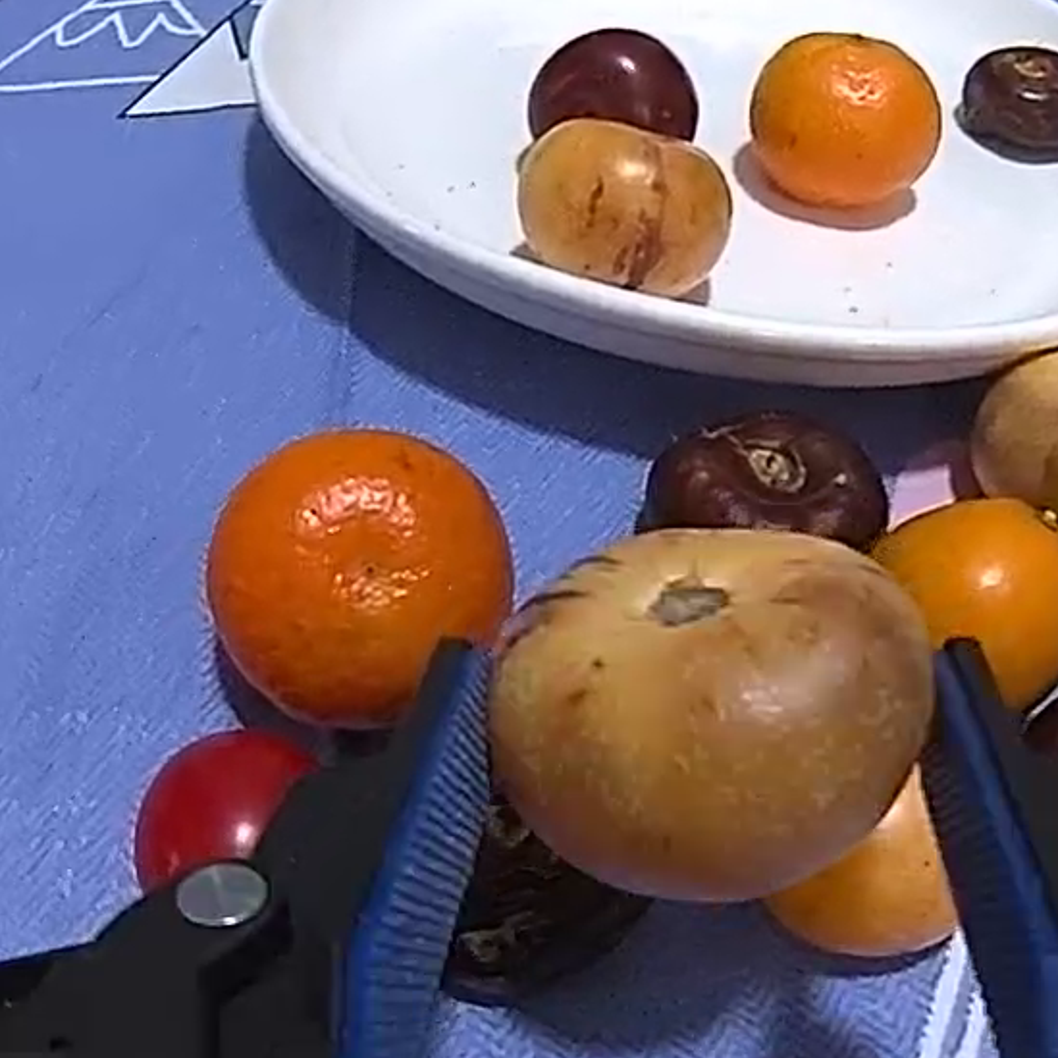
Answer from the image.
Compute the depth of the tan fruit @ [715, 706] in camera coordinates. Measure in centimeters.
Around 10.1 centimeters.
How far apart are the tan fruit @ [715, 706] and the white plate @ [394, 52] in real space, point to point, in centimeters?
Around 26.4 centimeters.
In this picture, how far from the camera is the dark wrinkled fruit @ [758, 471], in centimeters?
Around 20.8 centimeters.
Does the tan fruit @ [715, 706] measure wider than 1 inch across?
Yes.
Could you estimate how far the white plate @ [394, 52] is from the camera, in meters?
Around 0.319 meters.
